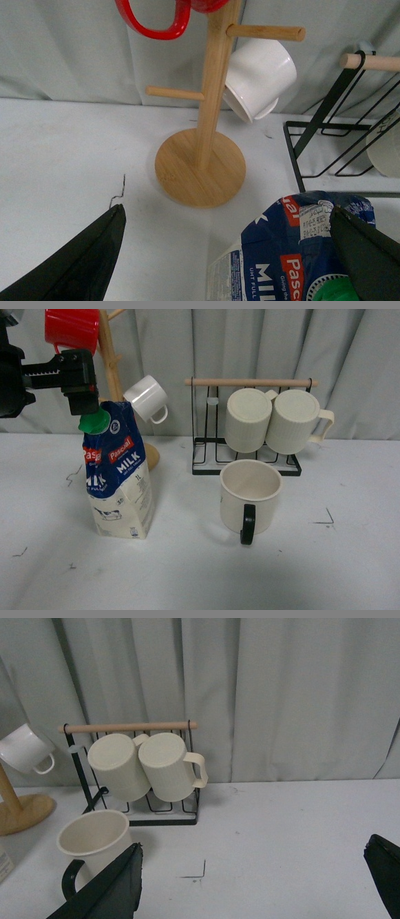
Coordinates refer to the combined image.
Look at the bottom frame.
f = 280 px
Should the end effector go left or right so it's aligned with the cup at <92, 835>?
left

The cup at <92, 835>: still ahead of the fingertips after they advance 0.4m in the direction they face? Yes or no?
No

